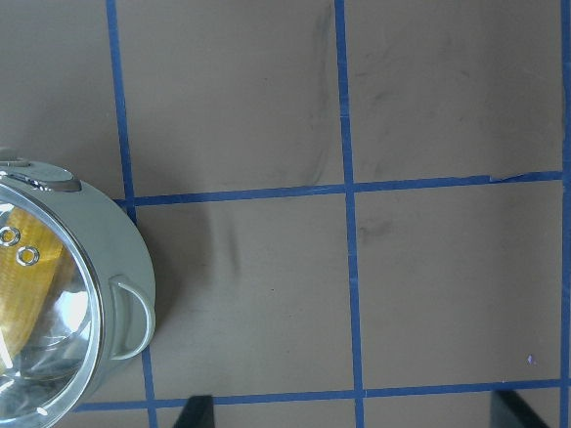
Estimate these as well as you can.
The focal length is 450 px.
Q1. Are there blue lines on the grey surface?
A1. Yes, there are.

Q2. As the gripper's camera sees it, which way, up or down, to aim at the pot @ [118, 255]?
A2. Needs to go up.

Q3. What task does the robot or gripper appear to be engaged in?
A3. Possibly handling a metal pot and its contents.

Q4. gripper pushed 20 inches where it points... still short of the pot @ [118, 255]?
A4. No.

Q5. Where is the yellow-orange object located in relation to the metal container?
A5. The yellow-orange object is inside the metal container.

